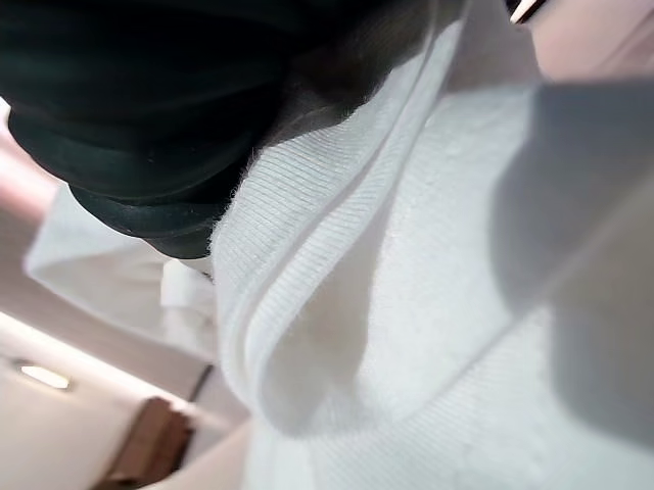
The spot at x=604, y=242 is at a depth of 7 centimetres.
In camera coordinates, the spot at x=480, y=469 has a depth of 8 centimetres.
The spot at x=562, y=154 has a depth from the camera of 7 centimetres.
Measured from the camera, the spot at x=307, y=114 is 6 centimetres away.
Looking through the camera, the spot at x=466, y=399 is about 8 centimetres away.
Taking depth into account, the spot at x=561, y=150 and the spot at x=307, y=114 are 5 centimetres apart.
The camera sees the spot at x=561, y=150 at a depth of 7 centimetres.
